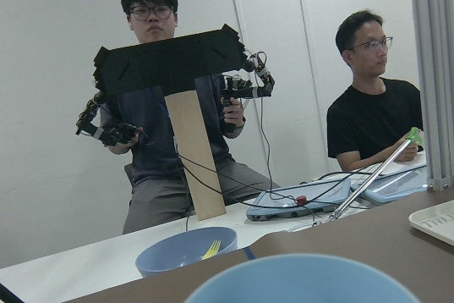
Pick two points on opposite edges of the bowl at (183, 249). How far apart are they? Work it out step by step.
Real size ≈ 19.8 cm
Edges: (135, 264), (235, 232)
Size in pixels = √((235 - 135)² + (264 - 232)²) = 105 px
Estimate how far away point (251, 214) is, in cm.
112.0
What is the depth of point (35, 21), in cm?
211.9
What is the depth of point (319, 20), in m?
2.55
